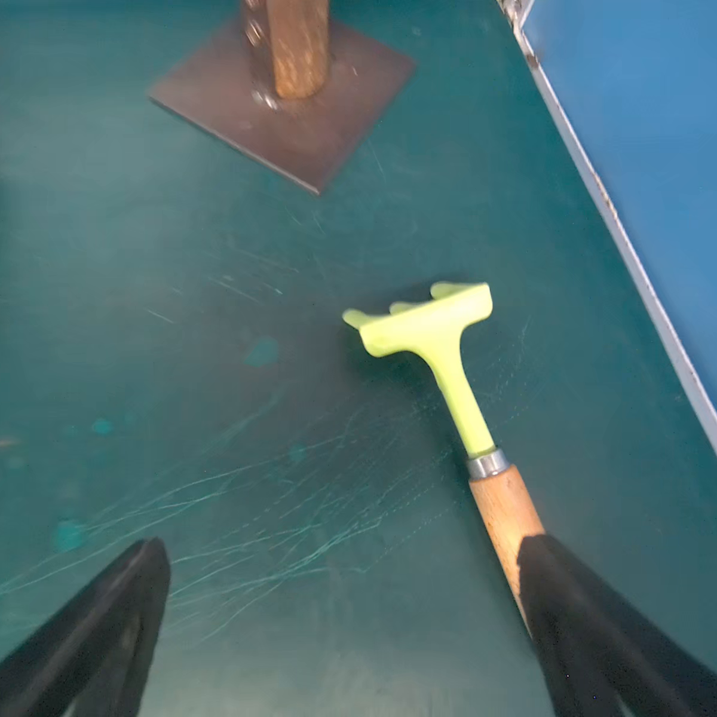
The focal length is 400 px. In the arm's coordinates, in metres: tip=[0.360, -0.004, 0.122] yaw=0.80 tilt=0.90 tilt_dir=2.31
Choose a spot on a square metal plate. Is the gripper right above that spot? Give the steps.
Square metal plate: pixel (301, 138)
Spot straight below the gripper: (318, 559)
Offset right in the image ≈ -0.019 m
Offset up in the image ≈ 0.248 m
Image right, in the arm's axes = (cos(yaw), sin(yaw)) = (cos(0.80), sin(0.80)) = (0.697, 0.717)
Image up, in the arm's axes = (-sin(yaw), cos(yaw)) = (-0.717, 0.697)
Move = offset right × image right + offset up × image up = -0.019 × (0.697, 0.717) + 0.248 × (-0.717, 0.697) = (-0.191, 0.159) m
Goal = tip + move = (0.360, -0.004) + (-0.191, 0.159) = (0.169, 0.155) m
Distance to move = √((-0.191)² + 0.159²) = 0.249 m
Lined up (within 0.02 m)? 0.249 ≥ 0.02, so no
